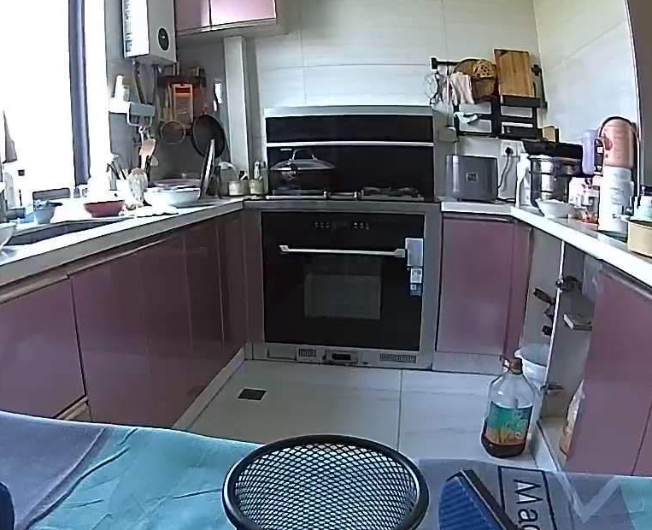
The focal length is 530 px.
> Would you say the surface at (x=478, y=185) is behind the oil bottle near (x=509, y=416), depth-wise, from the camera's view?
yes
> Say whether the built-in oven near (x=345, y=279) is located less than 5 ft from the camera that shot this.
no
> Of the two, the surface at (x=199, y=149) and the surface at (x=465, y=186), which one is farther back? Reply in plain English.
The farther one is the surface at (x=199, y=149).
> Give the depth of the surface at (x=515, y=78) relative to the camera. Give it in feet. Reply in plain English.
Close to 8.5 ft.
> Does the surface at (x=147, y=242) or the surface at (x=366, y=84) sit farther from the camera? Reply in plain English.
The surface at (x=366, y=84) is the more distant one.
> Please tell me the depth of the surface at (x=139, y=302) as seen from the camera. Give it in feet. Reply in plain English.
Around 4.8 ft.
